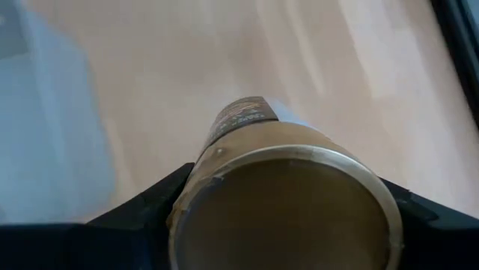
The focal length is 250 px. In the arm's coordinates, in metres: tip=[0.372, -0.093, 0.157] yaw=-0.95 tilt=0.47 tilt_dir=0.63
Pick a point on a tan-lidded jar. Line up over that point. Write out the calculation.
Tan-lidded jar: at (283, 206)
Where the gripper would land: (263, 176)
Offset right in the picture ≈ 0.002 m
Offset up in the picture ≈ -0.005 m
Picture right, in the arm's axes = (cos(yaw), sin(yaw)) = (cos(-0.95), sin(-0.95)) = (0.582, -0.813)
Picture up, in the arm's axes = (-sin(yaw), cos(yaw)) = (0.813, 0.582)
Move = offset right * picture right + offset up * picture up = 0.002 * (0.582, -0.813) + (-0.005) * (0.813, 0.582) = (-0.003, -0.005) m
New position = tip + move = (0.372, -0.093) + (-0.003, -0.005) = (0.369, -0.098) m
Length of the move = sqrt((-0.003)^2 + (-0.005)^2) = 0.006 m
Lined up before moving (within 0.02 m)? 0.006 < 0.02, so yes
